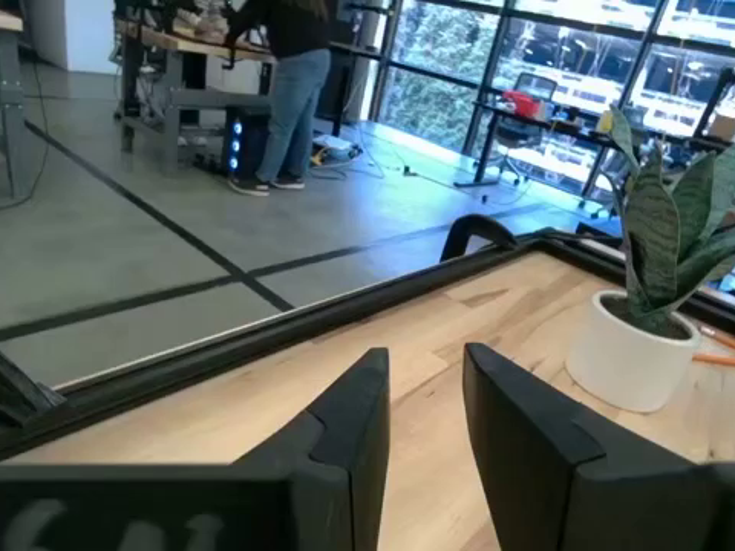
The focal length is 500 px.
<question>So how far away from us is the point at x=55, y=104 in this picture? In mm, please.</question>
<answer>approx. 4472 mm</answer>
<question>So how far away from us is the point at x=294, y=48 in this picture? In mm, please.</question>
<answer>approx. 3073 mm</answer>
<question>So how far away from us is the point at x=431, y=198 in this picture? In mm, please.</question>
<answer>approx. 4392 mm</answer>
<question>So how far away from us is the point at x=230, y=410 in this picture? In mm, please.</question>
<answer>approx. 337 mm</answer>
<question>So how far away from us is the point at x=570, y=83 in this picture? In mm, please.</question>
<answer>approx. 4312 mm</answer>
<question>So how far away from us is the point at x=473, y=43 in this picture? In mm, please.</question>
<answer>approx. 4699 mm</answer>
